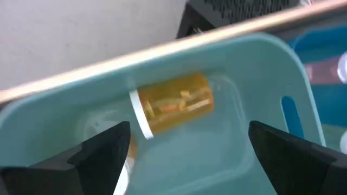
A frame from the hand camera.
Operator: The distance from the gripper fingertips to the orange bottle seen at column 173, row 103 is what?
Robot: 0.047 m
